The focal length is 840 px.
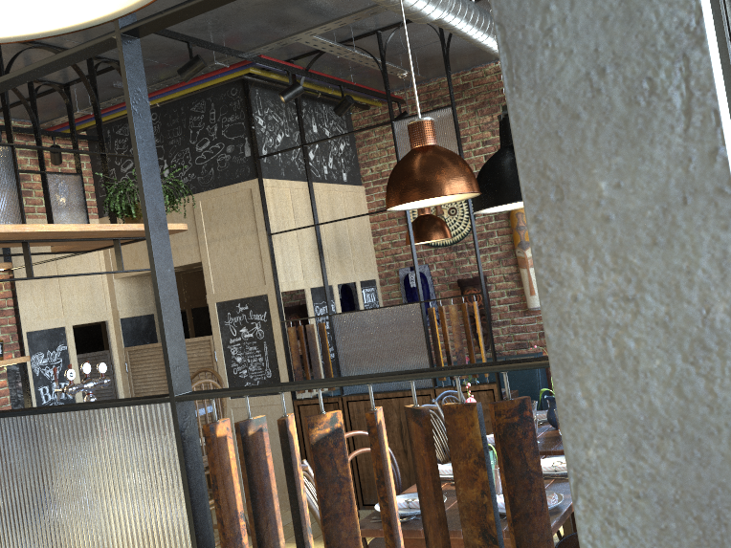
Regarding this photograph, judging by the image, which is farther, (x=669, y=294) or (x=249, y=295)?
(x=249, y=295)

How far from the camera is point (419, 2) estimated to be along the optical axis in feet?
13.6

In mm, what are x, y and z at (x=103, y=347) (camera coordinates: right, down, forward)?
(-2198, 620, 6950)

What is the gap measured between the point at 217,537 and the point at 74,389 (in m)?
1.76

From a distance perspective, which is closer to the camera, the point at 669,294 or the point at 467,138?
the point at 669,294

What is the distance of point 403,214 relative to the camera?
25.4ft

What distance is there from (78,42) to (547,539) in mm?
4653

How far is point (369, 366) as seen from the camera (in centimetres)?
603

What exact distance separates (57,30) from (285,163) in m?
6.01

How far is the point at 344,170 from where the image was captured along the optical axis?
302 inches

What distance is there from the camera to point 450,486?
3436 millimetres

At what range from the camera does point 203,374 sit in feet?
21.9

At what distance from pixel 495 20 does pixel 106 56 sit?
483 centimetres

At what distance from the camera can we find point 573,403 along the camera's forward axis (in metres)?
1.02

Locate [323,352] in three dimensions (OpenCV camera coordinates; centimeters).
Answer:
(-31, 58, 618)

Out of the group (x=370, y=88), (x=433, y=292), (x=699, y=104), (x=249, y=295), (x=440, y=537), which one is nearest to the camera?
(x=699, y=104)

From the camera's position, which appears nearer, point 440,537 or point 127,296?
point 440,537

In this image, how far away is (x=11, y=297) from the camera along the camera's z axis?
20.3 feet

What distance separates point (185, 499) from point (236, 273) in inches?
200

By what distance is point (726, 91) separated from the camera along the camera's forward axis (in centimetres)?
105

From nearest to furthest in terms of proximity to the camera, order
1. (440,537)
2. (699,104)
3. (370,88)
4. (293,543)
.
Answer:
(699,104)
(440,537)
(293,543)
(370,88)

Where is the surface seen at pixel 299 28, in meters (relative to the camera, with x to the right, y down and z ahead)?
(-0.44, -1.61, 5.50)

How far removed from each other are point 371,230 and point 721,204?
6988mm
